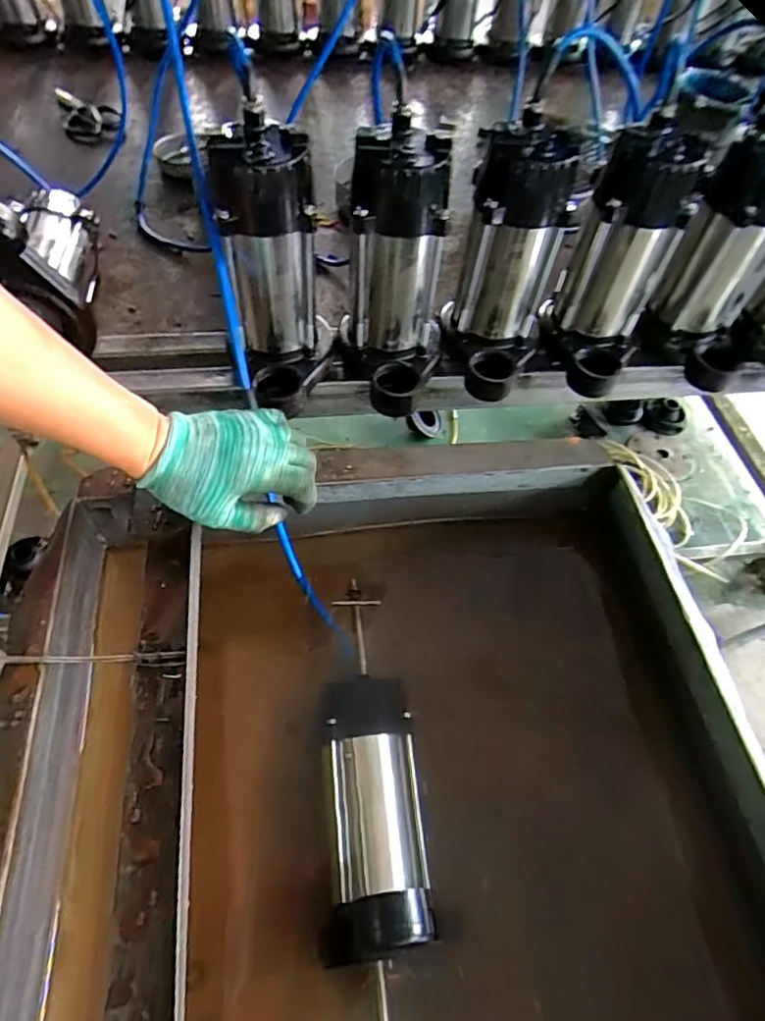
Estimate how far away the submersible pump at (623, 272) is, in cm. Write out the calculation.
Endpoints: (677, 127), (568, 386)
Physical span ≈ 30.5 cm
Apparent span = √((677 − 568)² + (386 − 127)²) = 281 px
Focal length ≈ 570 px
Distance = focal length × physical span / apparent span = 570 × 30.5 / 281 = 61.9 cm
